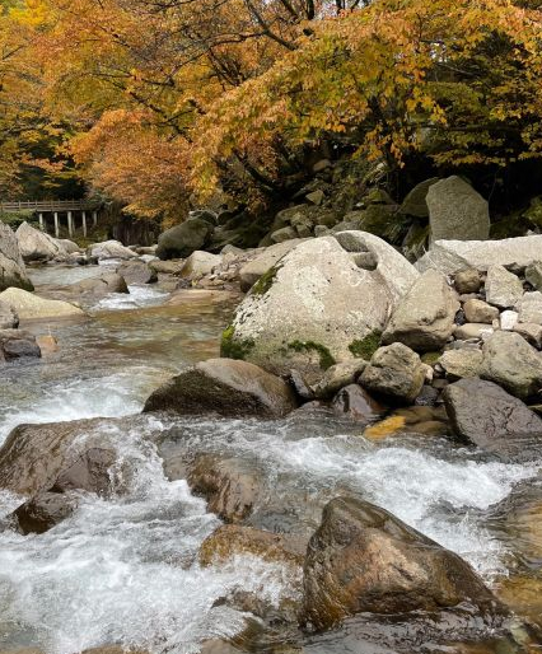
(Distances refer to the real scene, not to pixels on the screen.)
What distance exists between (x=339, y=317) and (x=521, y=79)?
5.15 metres

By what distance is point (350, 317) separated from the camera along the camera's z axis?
7.01 m

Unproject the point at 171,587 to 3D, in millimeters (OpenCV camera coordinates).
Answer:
(-583, 1518, 3380)

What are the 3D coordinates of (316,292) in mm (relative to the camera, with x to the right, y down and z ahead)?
(543, -422, 7151)

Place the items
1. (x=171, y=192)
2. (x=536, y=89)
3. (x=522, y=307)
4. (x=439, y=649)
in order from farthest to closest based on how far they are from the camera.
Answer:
(x=171, y=192) → (x=536, y=89) → (x=522, y=307) → (x=439, y=649)

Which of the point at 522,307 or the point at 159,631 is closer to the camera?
the point at 159,631

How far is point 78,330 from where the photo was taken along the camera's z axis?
10.2 meters

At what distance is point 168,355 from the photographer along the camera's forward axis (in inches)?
333

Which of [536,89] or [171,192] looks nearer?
[536,89]

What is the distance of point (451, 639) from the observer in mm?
2817

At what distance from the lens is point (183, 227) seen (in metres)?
21.3

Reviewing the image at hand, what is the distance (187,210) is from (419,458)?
23.9 meters

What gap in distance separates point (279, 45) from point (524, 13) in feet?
25.0

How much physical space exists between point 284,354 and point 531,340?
2.65 m

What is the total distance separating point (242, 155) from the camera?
16296 mm

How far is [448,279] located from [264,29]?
738 centimetres

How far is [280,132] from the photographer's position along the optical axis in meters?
15.3

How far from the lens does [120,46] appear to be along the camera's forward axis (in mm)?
13974

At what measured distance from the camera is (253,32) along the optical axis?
1293 cm

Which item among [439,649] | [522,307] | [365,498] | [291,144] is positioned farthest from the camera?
[291,144]

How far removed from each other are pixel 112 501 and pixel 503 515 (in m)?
2.85

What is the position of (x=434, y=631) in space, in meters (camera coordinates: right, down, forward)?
(0.79, 1.48, 2.86)
